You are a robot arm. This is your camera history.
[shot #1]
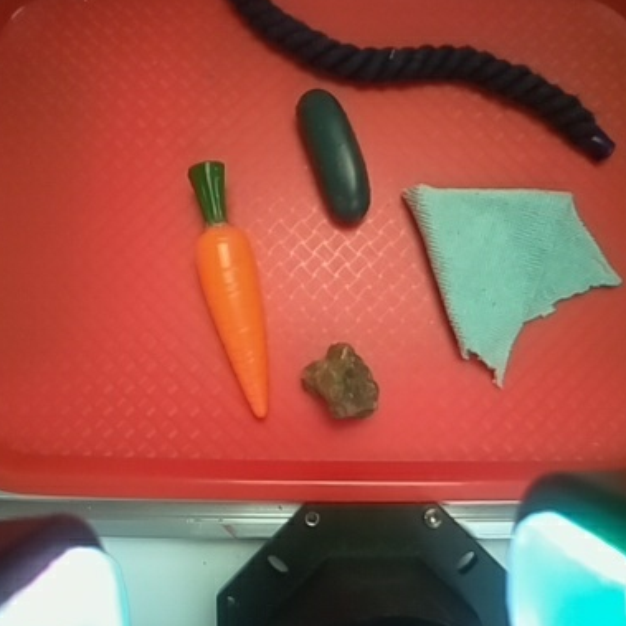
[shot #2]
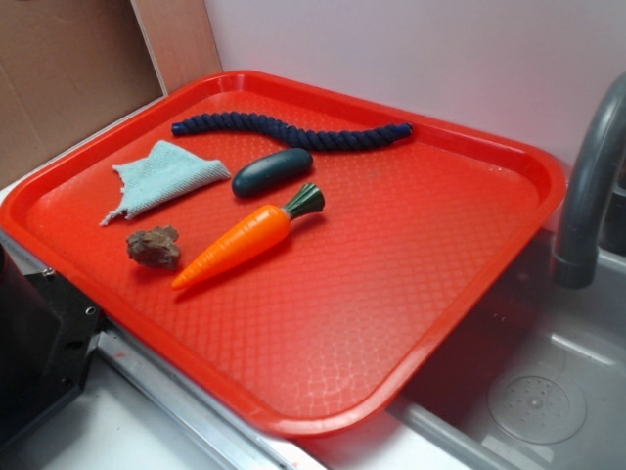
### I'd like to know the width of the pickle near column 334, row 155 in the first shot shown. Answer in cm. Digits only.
2.6

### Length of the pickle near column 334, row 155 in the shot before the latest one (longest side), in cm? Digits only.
7.2

